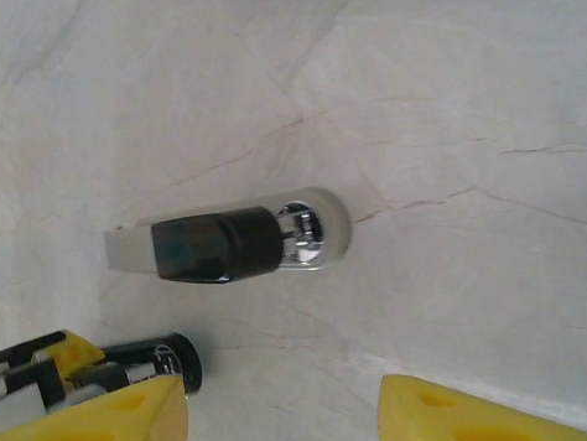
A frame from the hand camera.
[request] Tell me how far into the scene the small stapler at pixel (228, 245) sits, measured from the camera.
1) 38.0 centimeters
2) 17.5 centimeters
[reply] 2
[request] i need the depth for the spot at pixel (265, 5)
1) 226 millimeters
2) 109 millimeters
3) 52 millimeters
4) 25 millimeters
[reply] 1
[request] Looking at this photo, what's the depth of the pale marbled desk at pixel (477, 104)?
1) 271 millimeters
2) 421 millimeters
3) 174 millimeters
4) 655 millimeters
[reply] 3
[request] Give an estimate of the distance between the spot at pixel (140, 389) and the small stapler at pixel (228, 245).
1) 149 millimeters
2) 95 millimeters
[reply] 2
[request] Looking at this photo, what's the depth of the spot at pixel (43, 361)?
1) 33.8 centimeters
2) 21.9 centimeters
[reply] 2
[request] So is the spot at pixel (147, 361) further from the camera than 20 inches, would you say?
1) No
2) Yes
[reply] 1
